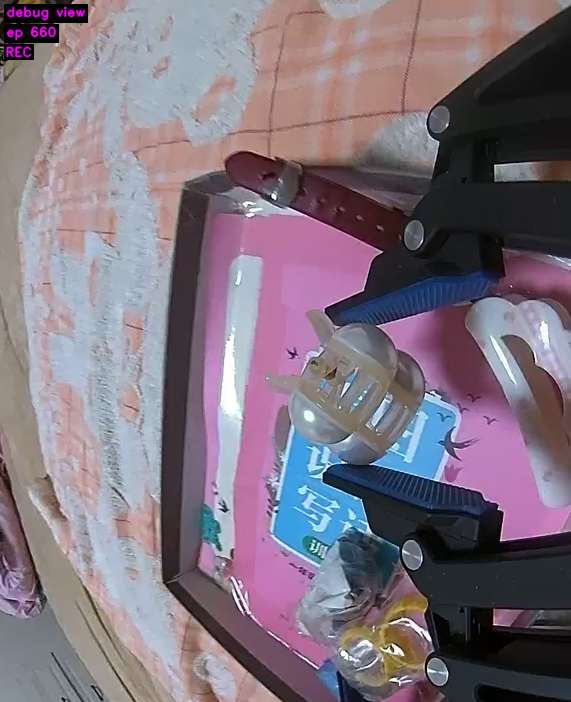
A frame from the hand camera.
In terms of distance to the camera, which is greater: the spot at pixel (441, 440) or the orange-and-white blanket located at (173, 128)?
the orange-and-white blanket located at (173, 128)
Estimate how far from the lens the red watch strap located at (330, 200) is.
0.126 meters
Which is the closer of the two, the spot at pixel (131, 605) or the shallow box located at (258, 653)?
the shallow box located at (258, 653)
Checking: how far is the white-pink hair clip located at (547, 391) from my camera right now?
0.112 meters
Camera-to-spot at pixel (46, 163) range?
0.458 meters
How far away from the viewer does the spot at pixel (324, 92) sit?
0.176 meters
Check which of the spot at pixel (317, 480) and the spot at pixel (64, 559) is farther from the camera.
the spot at pixel (64, 559)
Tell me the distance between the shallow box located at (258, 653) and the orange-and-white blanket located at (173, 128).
0.397 meters
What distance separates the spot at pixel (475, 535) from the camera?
0.063 meters
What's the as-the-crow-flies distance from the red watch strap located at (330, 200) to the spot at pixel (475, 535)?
0.106 meters
